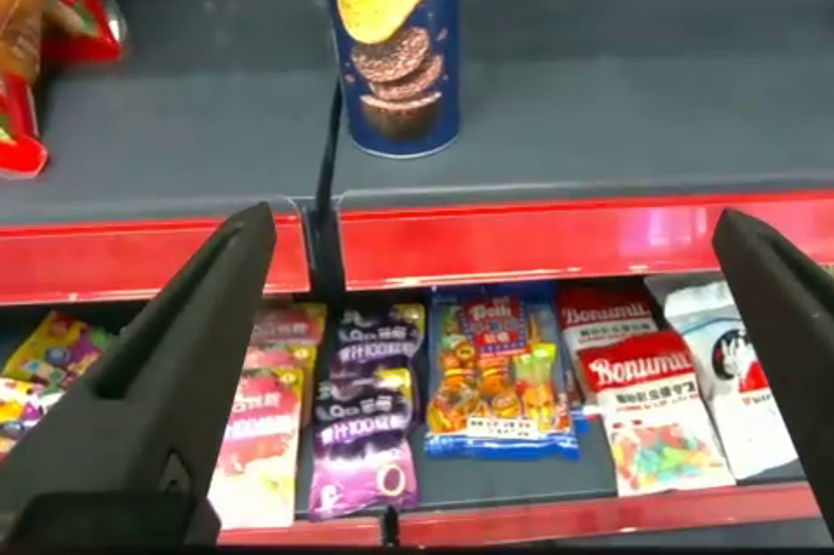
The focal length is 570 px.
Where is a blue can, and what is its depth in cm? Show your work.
Location: (396, 33)
Opposite edges: (335, 43), (458, 43)
Span in pixels = 458 - 335 = 123 px
True span ≈ 5.9 cm
Depth = focal length * true span / span in pixels = 570 * 5.9 / 123 = 27.3 cm
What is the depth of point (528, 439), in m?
0.597
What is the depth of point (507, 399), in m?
0.622
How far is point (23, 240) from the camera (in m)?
0.281
